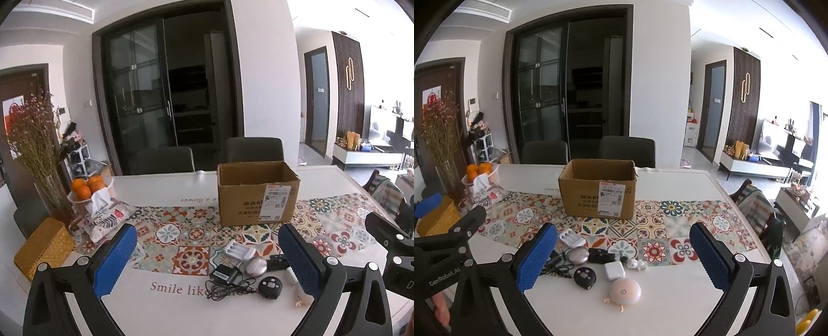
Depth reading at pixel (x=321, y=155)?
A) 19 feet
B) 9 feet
B
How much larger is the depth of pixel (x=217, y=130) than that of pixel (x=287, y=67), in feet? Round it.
2 feet
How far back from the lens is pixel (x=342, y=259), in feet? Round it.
1 foot
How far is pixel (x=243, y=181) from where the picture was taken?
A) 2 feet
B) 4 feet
A
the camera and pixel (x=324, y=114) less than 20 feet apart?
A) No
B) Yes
B
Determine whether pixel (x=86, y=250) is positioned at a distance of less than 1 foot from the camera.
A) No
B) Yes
A
